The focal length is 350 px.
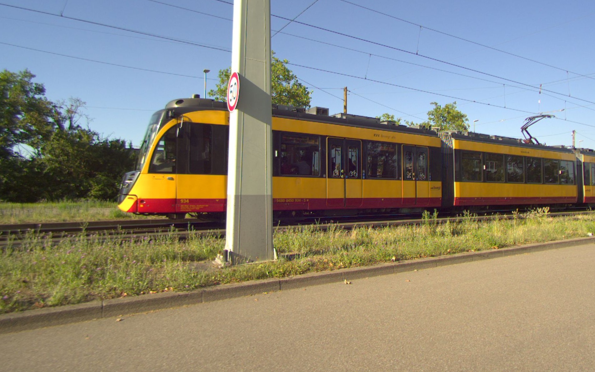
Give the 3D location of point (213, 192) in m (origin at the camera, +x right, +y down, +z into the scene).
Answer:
(-2.41, 0.17, 10.27)

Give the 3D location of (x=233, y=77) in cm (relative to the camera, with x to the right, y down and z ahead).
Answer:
(-95, -156, 531)

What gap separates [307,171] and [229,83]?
648 cm

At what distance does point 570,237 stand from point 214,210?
10.7 meters

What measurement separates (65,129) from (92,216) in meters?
23.2

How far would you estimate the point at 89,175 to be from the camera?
103ft

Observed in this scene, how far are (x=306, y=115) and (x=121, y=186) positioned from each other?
27375 millimetres

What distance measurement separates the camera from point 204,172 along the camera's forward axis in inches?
401

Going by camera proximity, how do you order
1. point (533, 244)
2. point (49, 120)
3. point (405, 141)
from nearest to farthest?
1. point (533, 244)
2. point (405, 141)
3. point (49, 120)

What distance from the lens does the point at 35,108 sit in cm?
2903

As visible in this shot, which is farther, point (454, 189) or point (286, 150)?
point (454, 189)

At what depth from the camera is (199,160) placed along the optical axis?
10129mm

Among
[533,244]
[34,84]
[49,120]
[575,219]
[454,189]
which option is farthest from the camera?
[34,84]

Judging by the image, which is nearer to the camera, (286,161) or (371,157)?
(286,161)

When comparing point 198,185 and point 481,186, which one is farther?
point 481,186

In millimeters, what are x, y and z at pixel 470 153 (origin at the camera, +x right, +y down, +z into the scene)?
(9137, -1632, 18225)

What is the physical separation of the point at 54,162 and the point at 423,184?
29956 mm

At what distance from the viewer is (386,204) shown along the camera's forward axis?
13777 millimetres

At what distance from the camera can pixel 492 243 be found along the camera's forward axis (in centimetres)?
719

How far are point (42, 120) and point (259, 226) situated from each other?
3346 cm

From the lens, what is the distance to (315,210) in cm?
1227

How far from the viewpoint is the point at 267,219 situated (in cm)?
556

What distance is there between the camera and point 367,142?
12992mm
